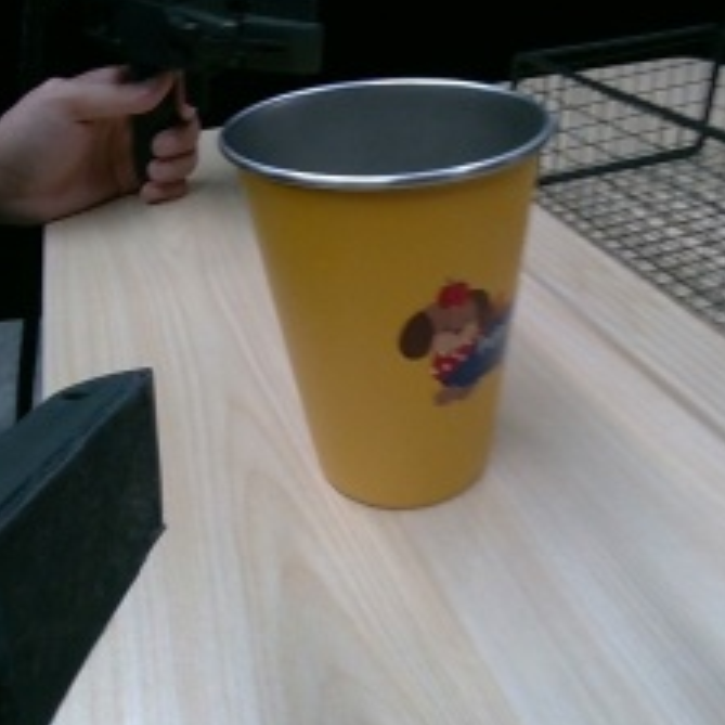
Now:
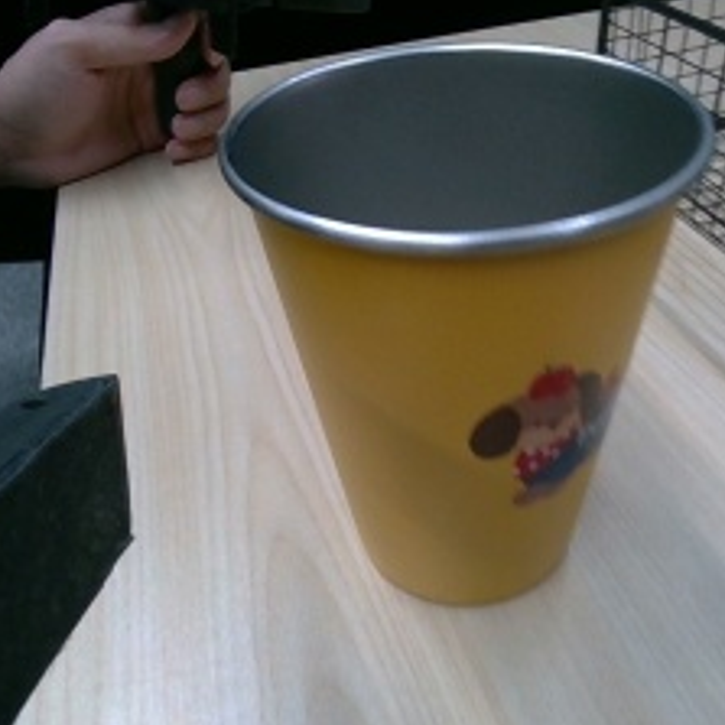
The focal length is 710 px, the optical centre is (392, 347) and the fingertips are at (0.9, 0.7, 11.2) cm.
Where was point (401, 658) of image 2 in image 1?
[362, 564]
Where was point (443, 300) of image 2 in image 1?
[376, 225]
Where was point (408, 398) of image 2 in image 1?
[353, 308]
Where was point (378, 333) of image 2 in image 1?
[332, 255]
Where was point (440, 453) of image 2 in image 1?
[378, 357]
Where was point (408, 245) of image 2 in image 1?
[352, 182]
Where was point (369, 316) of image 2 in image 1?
[326, 242]
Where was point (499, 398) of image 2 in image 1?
[416, 306]
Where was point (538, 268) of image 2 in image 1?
[439, 200]
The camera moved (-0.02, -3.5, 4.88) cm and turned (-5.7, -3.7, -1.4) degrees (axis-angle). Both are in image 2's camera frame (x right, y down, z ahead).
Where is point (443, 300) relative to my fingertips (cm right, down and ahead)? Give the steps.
Match in image 1: (376, 225)
Lens distortion: small
Corrected for the turn = (376, 225) rotated by (5.7, 3.7, 1.4) degrees = (426, 151)
Shift in y = 151 - 300 = -149 px
Pixels from centre = 151 - 347 = -196 px
Depth = (focal length * move down - pixels from centre * move ahead) / shift = (710 * (-3.5) - (-196) * 4.88) / (-149) = (-2485 - (-956.48)) / (-149) = -1528.52 / (-149) = 10.3 cm
Right of the camera = (x - centre x) * depth / focal length = (443 - 392) * 10.3 / 710 = 0.7 cm
Down from the camera = (y - centre y) * depth / focal length = (300 - 347) * 10.3 / 710 = -0.7 cm
From the fingertips = (right, down, depth) - fingertips = (0.7, -0.7, 10.3) - (0.9, 0.7, 11.2) = (-0.2, -1.4, -0.9) cm
Between the fingers? maybe
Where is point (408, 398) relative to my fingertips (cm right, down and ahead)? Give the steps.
Match in image 1: (353, 308)
Lens distortion: small
Corrected for the turn = (353, 308) rotated by (5.7, 3.7, 1.4) degrees = (401, 236)
Shift in y = 236 - 398 = -162 px
Pixels from centre = 236 - 347 = -111 px
Depth = (focal length * move down - pixels from centre * move ahead) / shift = (710 * (-3.5) - (-111) * 4.88) / (-162) = (-2485 - (-541.68)) / (-162) = -1943.32 / (-162) = 12.0 cm
Right of the camera = (x - centre x) * depth / focal length = (408 - 392) * 12.0 / 710 = 0.3 cm
Down from the camera = (y - centre y) * depth / focal length = (398 - 347) * 12.0 / 710 = 0.9 cm
From the fingertips = (right, down, depth) - fingertips = (0.3, 0.9, 12.0) - (0.9, 0.7, 11.2) = (-0.6, 0.2, 0.8) cm
Between the fingers? maybe
